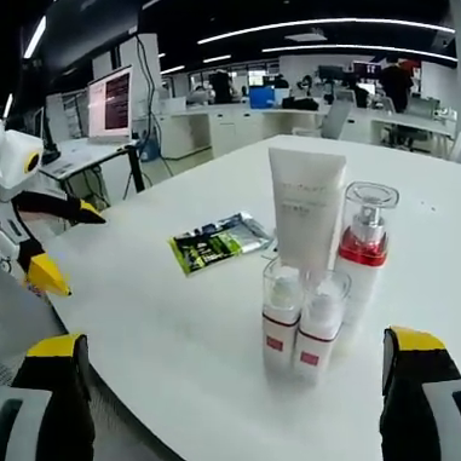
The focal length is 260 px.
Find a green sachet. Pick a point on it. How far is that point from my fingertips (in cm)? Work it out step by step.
Where the fingertips would meet: pixel (256, 328), depth ≈ 12.8 cm
Green sachet: pixel (209, 249), depth ≈ 41.0 cm
Ahead = object depth - fingertip depth = 41.0 - 12.8 = 28.2 cm
Right of the fingertips ≈ -5.2 cm
Down from the fingertips ≈ -1.4 cm
Distance = √(ahead² + right² + down²) = √(28.2² + (-5.2)² + (-1.4)²) = 28.7 cm
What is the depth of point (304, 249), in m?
0.208
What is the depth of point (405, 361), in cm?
6.6
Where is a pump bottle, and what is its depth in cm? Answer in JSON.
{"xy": [363, 249], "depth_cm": 16.6}
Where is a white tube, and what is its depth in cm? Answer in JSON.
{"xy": [306, 220], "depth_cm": 19.6}
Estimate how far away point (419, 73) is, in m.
3.726
